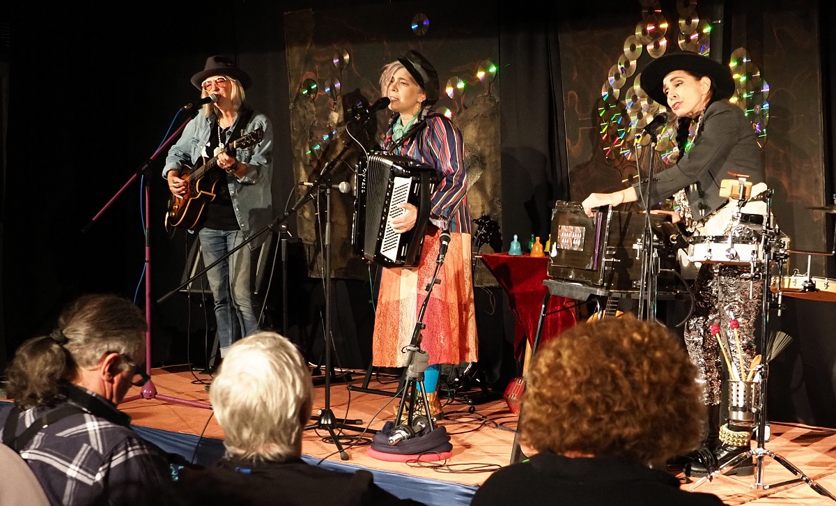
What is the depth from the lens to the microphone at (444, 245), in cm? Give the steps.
Opposite edges: (446, 230), (442, 263)
Real span parallel to the image plane ≈ 15.2 cm
Span in pixels = √((446 − 442)² + (263 − 230)²) = 33 px
Focal length ≈ 860 px
Depth = focal length × real span ÷ span in pixels = 860 × 15.2 ÷ 33 = 396.1 cm
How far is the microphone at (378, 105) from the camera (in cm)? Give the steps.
Opposite edges: (368, 111), (389, 99)
Real span parallel to the image plane ≈ 13.6 cm
Span in pixels = √((389 − 368)² + (111 − 99)²) = 24 px
Depth = focal length × real span ÷ span in pixels = 860 × 13.6 ÷ 24 = 487.3 cm
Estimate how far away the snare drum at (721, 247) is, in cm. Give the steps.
Opposite edges: (688, 253), (762, 253)
Real span parallel to the image plane ≈ 31.5 cm
Span in pixels = 762 − 688 = 74 px
Depth = focal length × real span ÷ span in pixels = 860 × 31.5 ÷ 74 = 366.1 cm
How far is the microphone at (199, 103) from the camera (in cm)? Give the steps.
Opposite edges: (180, 111), (218, 95)
Real span parallel to the image plane ≈ 24.1 cm
Span in pixels = √((218 − 180)² + (111 − 95)²) = 41 px
Depth = focal length × real span ÷ span in pixels = 860 × 24.1 ÷ 41 = 505.5 cm
